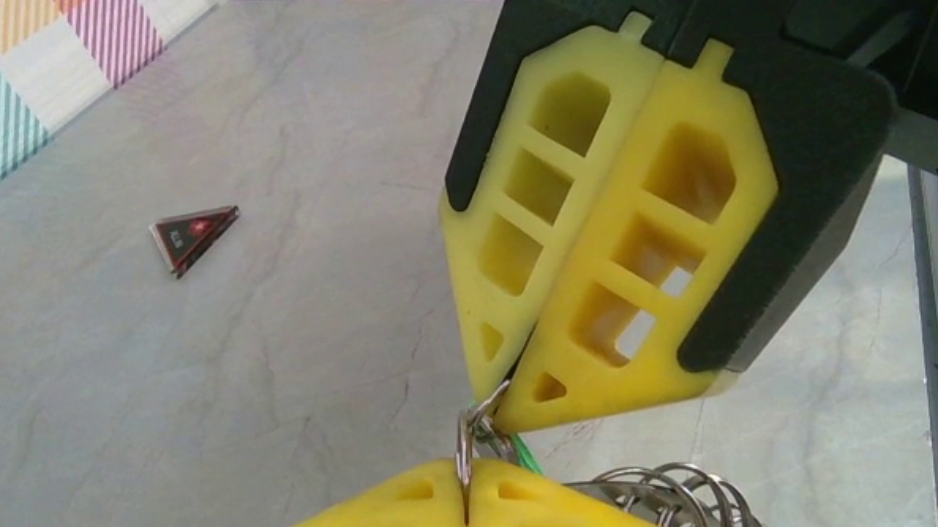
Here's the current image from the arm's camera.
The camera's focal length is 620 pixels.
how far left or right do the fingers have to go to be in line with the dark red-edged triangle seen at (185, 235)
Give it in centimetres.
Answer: left: 19.8
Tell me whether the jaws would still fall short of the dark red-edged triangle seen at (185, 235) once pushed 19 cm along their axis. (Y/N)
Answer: Y
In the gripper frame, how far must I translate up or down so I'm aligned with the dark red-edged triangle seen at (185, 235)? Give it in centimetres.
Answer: down: 10.4
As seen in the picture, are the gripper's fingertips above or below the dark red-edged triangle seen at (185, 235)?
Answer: below
